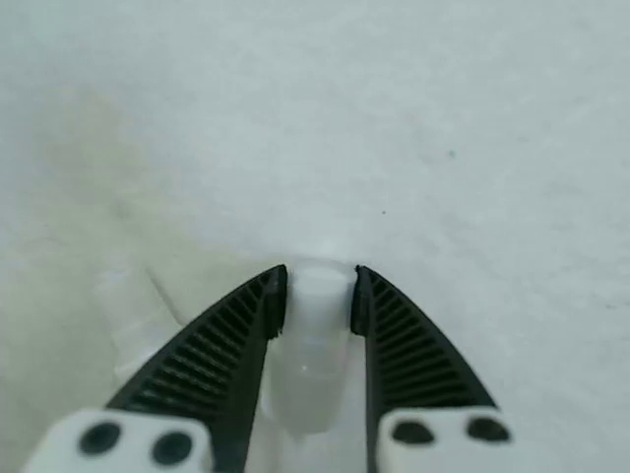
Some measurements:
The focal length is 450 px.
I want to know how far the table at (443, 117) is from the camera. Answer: 10.5 centimetres
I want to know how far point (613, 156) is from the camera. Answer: 10.4 centimetres
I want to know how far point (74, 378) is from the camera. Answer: 13.9 centimetres
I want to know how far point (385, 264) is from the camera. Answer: 11.8 centimetres
